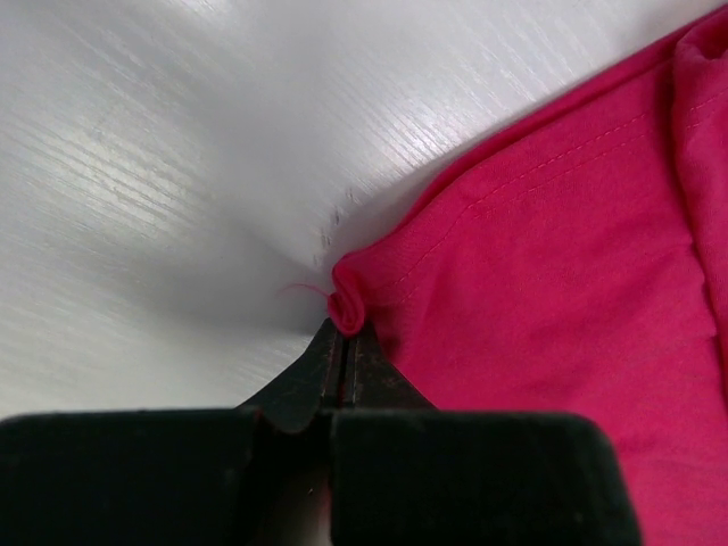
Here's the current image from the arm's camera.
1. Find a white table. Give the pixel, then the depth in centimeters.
<171, 171>, 11.6cm
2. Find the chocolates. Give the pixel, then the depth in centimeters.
I don't see the chocolates anywhere in the frame.
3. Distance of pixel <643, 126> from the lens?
13.7cm
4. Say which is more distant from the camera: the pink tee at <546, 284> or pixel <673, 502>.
pixel <673, 502>
